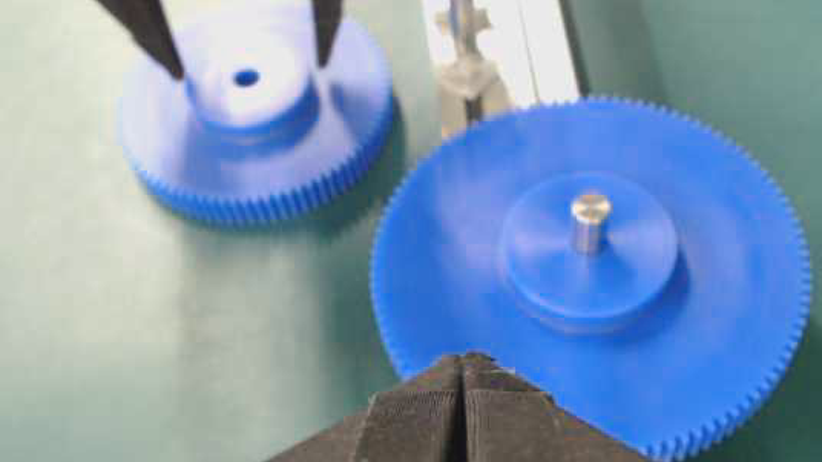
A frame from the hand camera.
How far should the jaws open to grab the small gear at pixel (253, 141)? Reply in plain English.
The span of the small gear at pixel (253, 141) from edge to edge is 12.0 cm.

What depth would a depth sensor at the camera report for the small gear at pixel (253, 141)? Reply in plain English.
The distance from the camera to the small gear at pixel (253, 141) is 42.7 cm.

